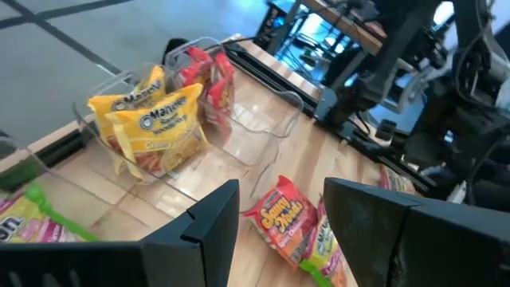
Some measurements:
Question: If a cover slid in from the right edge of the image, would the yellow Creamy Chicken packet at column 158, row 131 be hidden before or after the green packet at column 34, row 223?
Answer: before

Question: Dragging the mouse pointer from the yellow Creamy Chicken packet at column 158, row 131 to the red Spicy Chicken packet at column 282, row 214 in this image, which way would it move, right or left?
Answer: right

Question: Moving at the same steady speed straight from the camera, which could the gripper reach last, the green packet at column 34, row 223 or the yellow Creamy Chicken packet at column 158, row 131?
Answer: the yellow Creamy Chicken packet

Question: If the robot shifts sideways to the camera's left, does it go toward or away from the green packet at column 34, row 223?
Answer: toward

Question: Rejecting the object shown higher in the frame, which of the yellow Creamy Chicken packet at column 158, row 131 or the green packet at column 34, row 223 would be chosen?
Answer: the green packet

